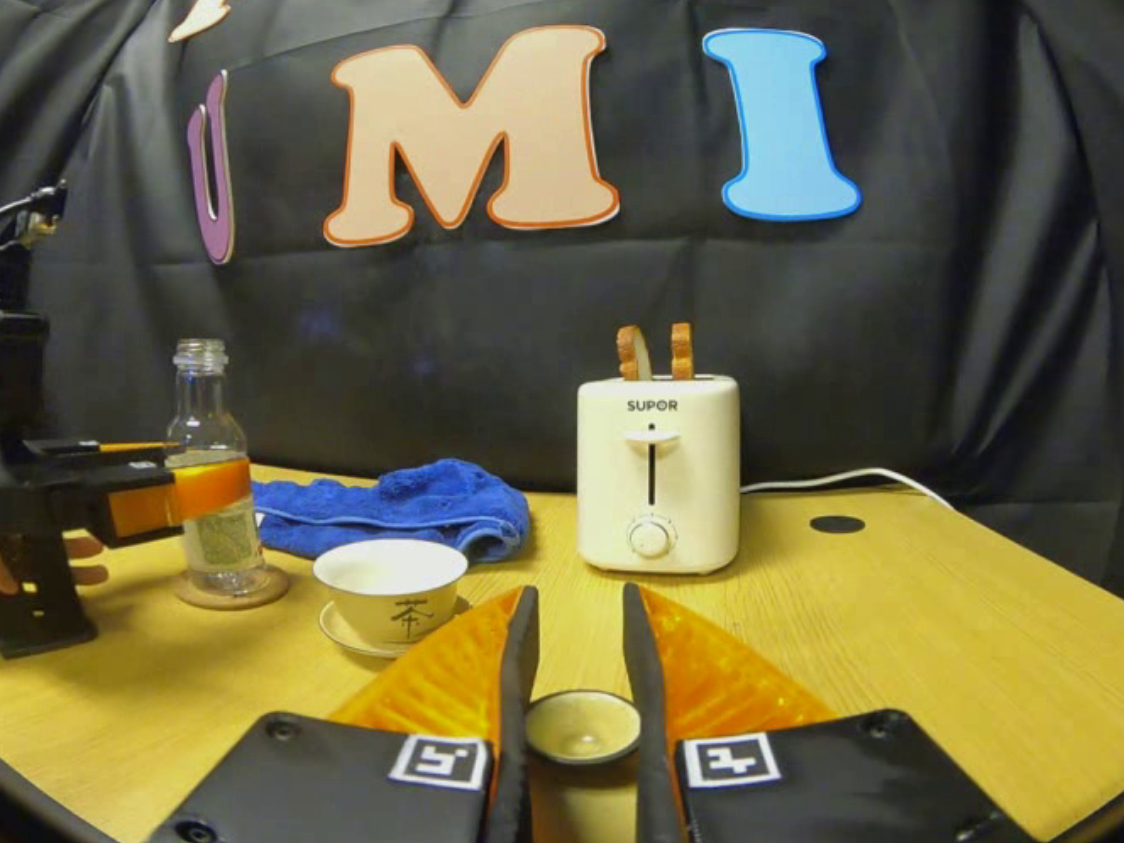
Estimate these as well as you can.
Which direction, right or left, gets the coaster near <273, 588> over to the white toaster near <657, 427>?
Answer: Right.
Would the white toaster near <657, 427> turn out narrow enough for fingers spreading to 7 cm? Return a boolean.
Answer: False
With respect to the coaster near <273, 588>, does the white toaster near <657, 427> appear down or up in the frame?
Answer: Up.
